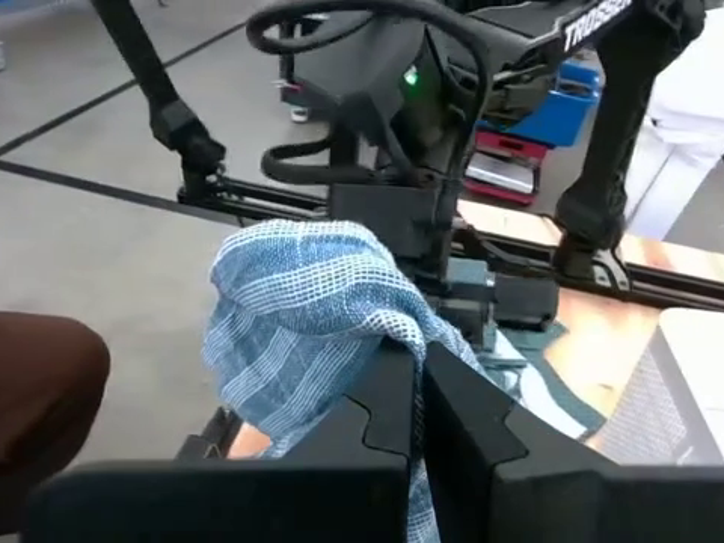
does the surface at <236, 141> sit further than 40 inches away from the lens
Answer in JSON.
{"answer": true}

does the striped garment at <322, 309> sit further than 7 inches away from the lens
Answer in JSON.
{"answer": false}

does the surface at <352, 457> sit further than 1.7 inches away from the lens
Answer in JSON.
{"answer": true}

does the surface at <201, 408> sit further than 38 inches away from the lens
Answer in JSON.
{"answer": true}

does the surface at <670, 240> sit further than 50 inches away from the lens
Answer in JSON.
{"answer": true}

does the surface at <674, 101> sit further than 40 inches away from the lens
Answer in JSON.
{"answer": true}

